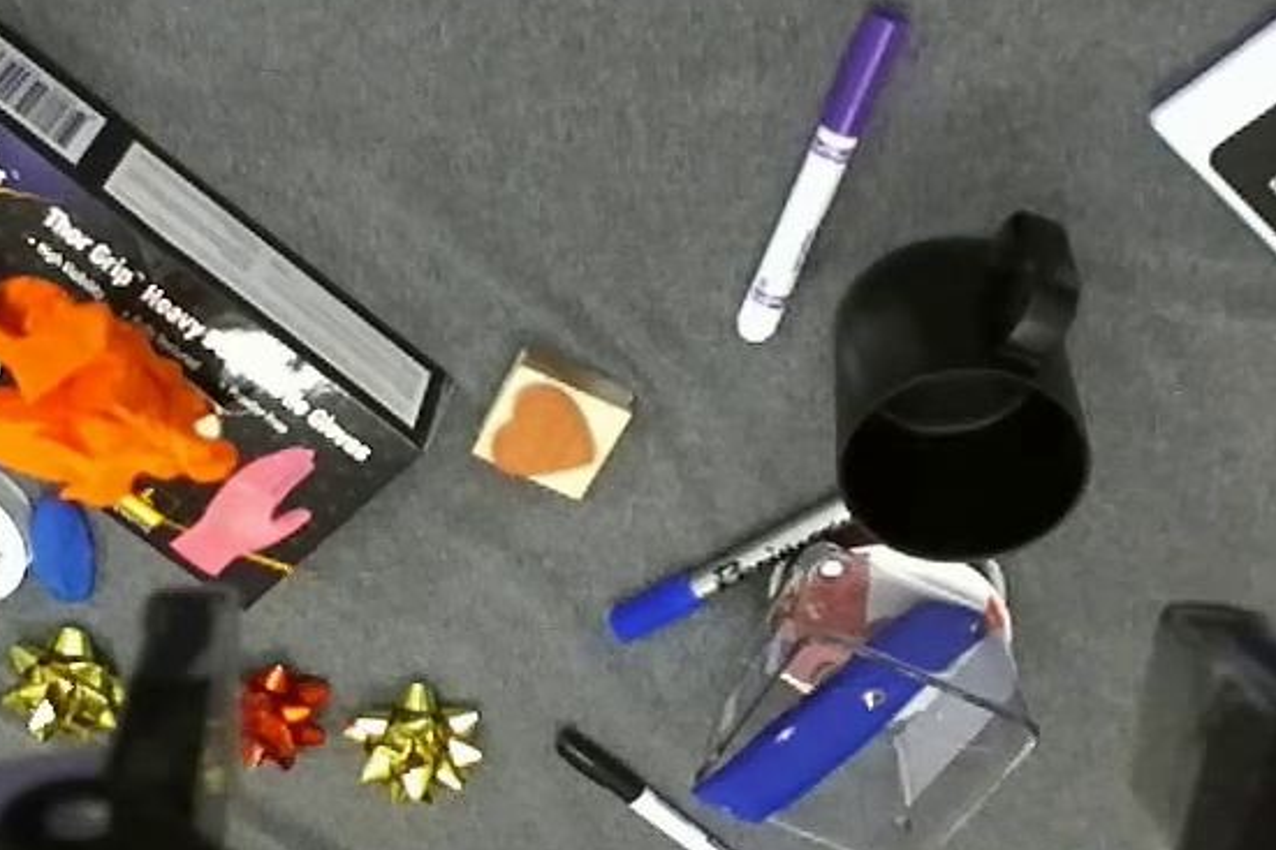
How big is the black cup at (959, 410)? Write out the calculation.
Actual size ≈ 12.0 cm
Endpoints: (948, 237), (969, 558)
Size in the image = √((969 − 948)² + (558 − 237)²) = 322 px
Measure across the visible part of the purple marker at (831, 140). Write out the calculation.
Actual size ≈ 14.5 cm
Endpoints: (743, 339), (893, 5)
Size in the image = √((893 − 743)² + (339 − 5)²) = 366 px
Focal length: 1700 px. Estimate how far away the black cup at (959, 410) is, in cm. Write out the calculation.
Distance = focal length × actual size / size in the image = 1700 × 12.0 / 322 = 63.4 cm
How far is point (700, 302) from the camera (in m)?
0.696
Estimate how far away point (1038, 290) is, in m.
0.570
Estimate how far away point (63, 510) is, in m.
0.829
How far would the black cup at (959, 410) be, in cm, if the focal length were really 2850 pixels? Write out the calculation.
Distance = focal length × actual size / size in the image = 2850 × 12.0 / 322 = 106.2 cm
